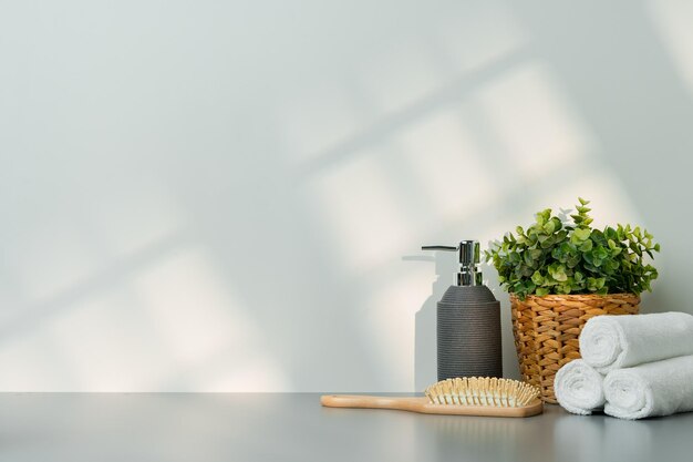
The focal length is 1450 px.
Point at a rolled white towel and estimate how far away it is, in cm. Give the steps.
Position in the image: (579, 388)
Edge pixels: (567, 363), (591, 412)
Size in pixels = √((591 − 567)² + (412 − 363)²) = 55 px
Physical size ≈ 6.0 cm
Depth = focal length × physical size ÷ size in pixels = 1450 × 6.0 ÷ 55 = 158.2 cm
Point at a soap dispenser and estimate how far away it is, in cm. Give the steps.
Position in the image: (468, 320)
Edge pixels: (464, 240), (471, 376)
Size in pixels = √((471 − 464)² + (376 − 240)²) = 136 px
Physical size ≈ 15.8 cm
Depth = focal length × physical size ÷ size in pixels = 1450 × 15.8 ÷ 136 = 168.5 cm
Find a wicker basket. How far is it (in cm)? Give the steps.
Position in the image: (557, 330)
Edge pixels: (519, 360), (631, 294)
Size in pixels = √((631 − 519)² + (360 − 294)²) = 130 px
Physical size ≈ 15.0 cm
Depth = focal length × physical size ÷ size in pixels = 1450 × 15.0 ÷ 130 = 167.3 cm
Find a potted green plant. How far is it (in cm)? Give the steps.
Position in the image: (567, 285)
Edge pixels: (518, 358), (618, 225)
Size in pixels = √((618 − 518)² + (358 − 225)²) = 166 px
Physical size ≈ 19.3 cm
Depth = focal length × physical size ÷ size in pixels = 1450 × 19.3 ÷ 166 = 168.6 cm
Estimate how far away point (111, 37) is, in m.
1.845
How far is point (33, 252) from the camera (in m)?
1.841
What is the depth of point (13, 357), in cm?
183.7
